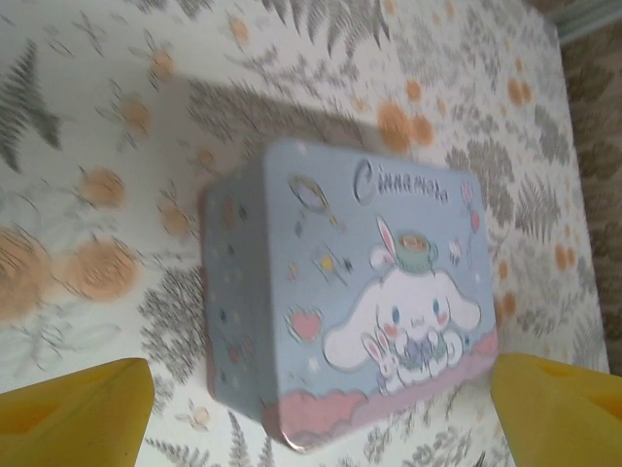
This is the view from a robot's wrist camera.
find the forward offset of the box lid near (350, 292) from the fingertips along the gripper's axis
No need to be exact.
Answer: Around 7 cm forward.
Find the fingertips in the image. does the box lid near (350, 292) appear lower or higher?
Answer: In the image, the box lid near (350, 292) appears higher than the fingertips.
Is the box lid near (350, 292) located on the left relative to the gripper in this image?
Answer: no
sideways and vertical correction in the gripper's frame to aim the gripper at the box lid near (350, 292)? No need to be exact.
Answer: The gripper should go 1 cm right and 3 cm down.
